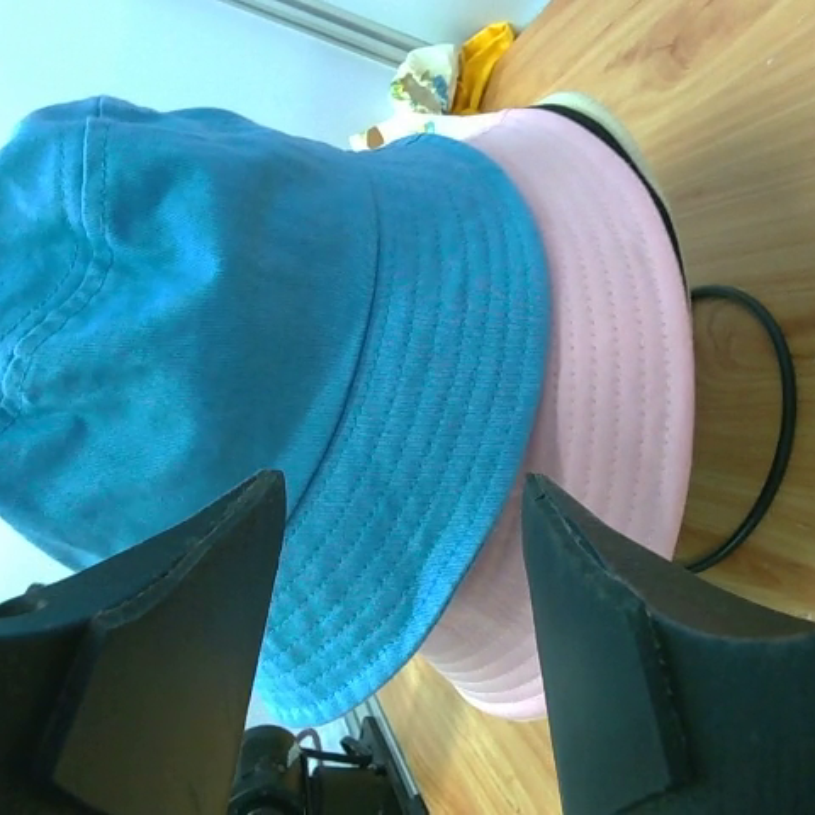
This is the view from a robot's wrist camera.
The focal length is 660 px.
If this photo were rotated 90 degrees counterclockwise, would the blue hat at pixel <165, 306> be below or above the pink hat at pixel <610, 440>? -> below
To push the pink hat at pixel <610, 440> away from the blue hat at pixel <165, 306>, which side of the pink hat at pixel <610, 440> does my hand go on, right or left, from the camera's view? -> left
